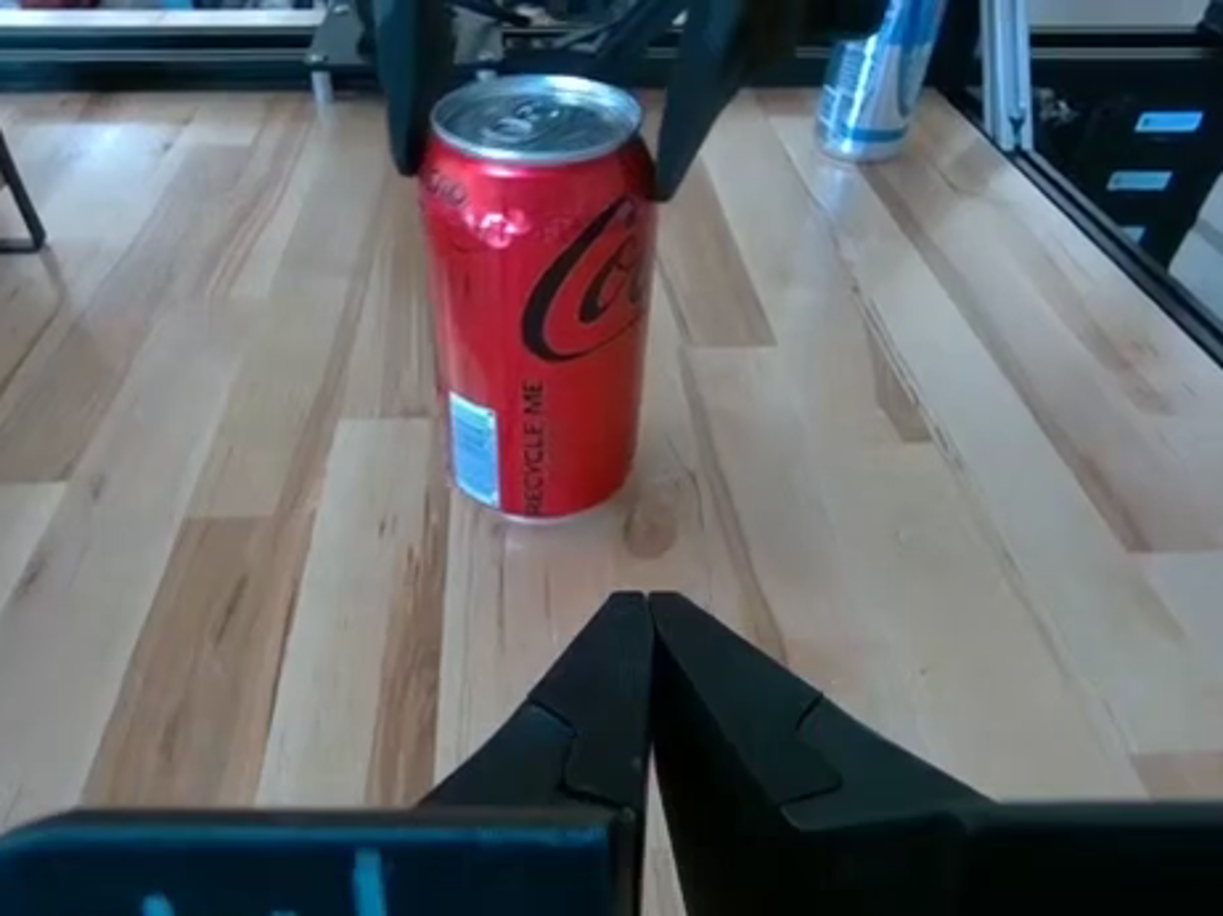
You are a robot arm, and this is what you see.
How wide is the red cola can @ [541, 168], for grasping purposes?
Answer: Best guess: 59 mm.
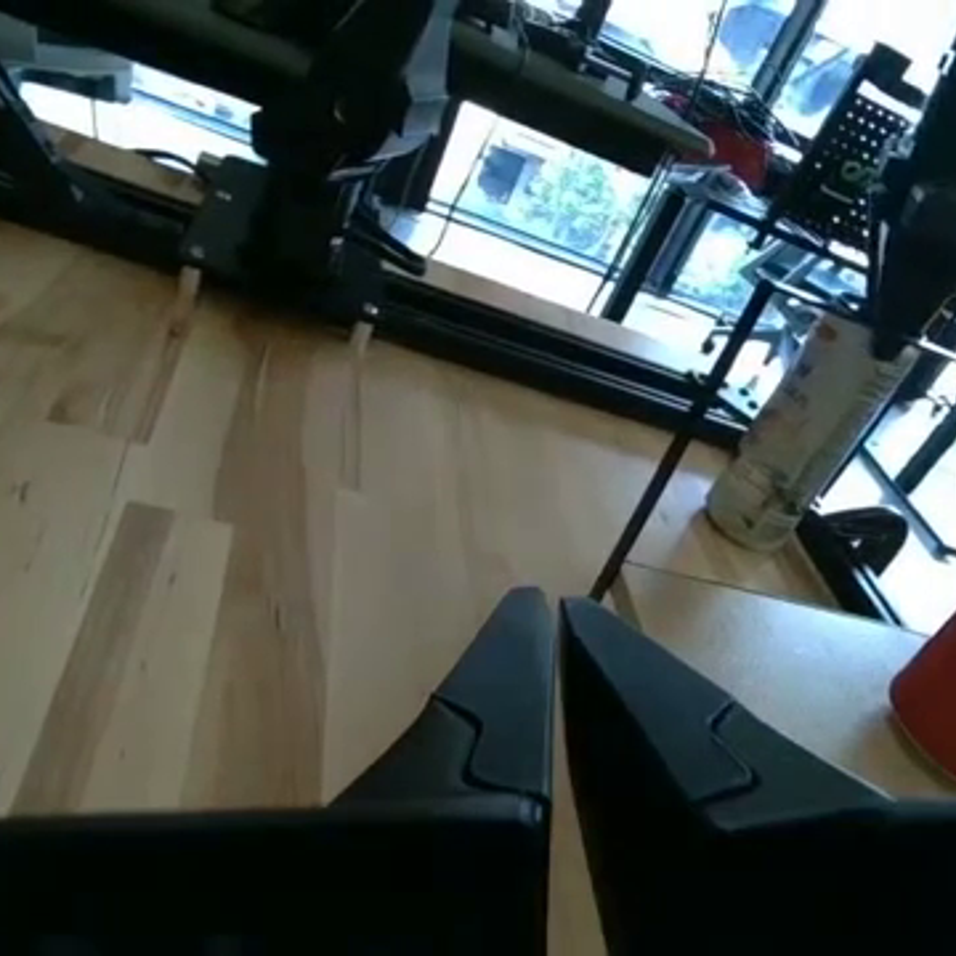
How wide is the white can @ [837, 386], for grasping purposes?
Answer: Best guess: 56 mm.
